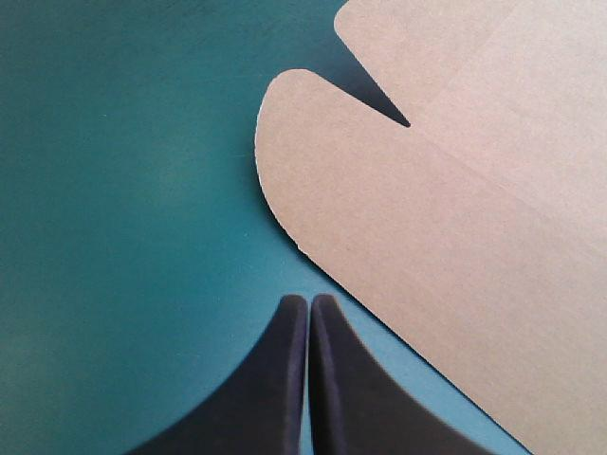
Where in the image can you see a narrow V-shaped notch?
(383, 106)

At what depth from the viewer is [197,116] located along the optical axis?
33.1 centimetres

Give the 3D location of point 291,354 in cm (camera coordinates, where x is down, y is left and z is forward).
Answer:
(2.8, 0.2, 8.8)

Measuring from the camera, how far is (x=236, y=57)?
366 millimetres

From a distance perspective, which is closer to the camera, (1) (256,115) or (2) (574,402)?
(2) (574,402)

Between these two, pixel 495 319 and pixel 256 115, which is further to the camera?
pixel 256 115

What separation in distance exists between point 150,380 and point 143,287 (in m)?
0.050

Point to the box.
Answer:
[511, 104]

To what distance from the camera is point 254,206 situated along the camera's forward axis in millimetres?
287

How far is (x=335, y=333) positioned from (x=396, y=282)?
0.166 m

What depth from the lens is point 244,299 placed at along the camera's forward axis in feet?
0.829

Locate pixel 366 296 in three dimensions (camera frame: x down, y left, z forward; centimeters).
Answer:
(4.9, -3.4, 25.1)

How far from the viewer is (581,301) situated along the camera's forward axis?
25.0 centimetres

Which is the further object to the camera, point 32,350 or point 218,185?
point 218,185

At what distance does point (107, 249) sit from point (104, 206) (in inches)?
1.24

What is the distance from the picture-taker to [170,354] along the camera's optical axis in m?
0.236

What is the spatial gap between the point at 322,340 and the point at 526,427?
0.174 metres

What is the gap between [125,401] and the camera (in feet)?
0.737

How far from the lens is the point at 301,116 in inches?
12.95
